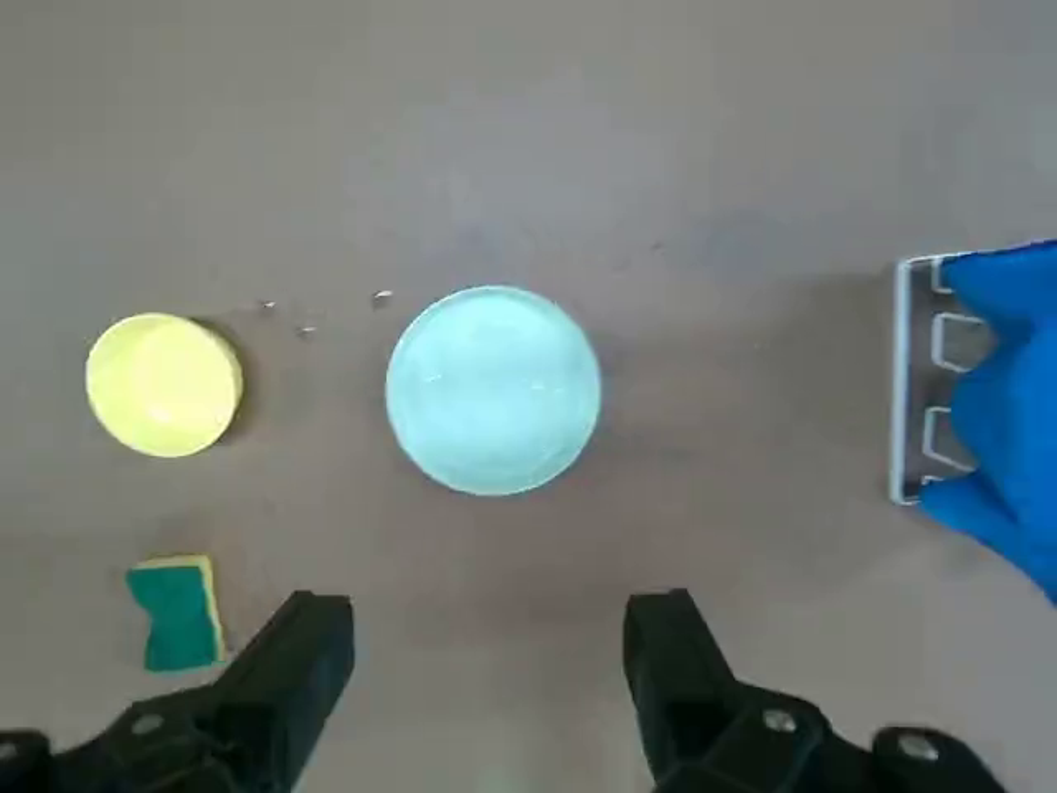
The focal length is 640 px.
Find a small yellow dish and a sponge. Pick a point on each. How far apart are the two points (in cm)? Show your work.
Small yellow dish: pixel (162, 379), depth: about 55.4 cm
Sponge: pixel (170, 587), depth: about 58.6 cm
Offset across the image: about 19.2 cm
Depth offset = 58.6 - 55.4 = 3.2 cm
Straight-line distance = sqrt(offset across the image^2 + depth offset^2) = sqrt(19.2^2 + 3.2^2) = 19.5 cm
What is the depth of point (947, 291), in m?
0.564
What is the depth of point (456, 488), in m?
0.573
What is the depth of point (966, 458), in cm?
59.6
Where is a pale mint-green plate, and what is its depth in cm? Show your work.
Location: (492, 380)
Opposite edges: (387, 390), (600, 390)
Apparent span = 600 - 387 = 213 px
Real span: about 18.4 cm
Depth = focal length * real span / apparent span = 640 * 18.4 / 213 = 55.3 cm
